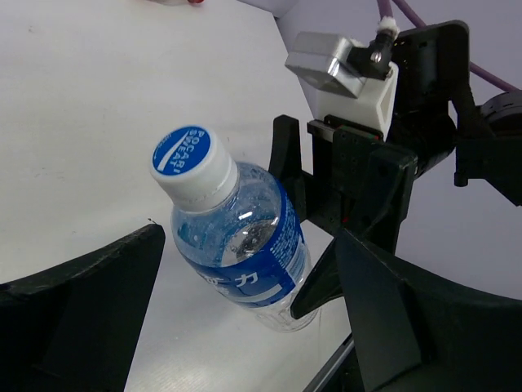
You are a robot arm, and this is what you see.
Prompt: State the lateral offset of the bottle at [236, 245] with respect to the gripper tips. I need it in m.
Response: 0.005 meters left, more or less.

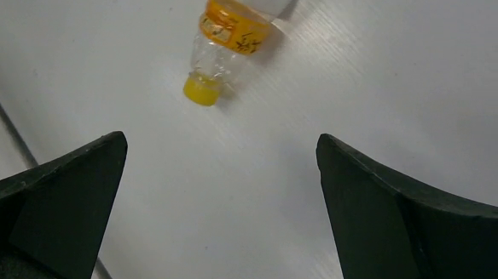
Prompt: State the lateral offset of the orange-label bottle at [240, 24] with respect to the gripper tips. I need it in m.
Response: 0.011 meters right, more or less.

